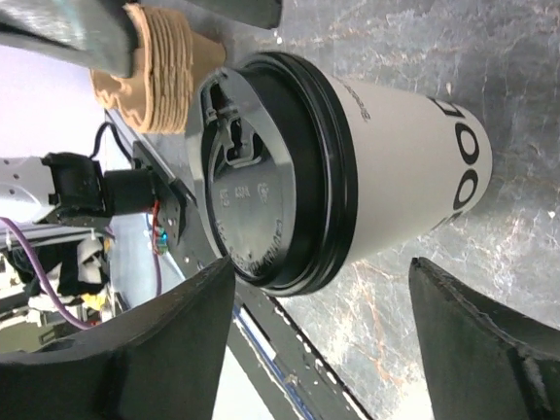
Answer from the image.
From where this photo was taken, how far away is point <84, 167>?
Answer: 21.4 inches
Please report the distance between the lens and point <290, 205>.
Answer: 4.8 inches
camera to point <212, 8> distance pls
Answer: 6.6 inches
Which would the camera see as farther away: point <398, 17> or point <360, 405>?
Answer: point <360, 405>
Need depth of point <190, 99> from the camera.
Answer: 14.8 inches
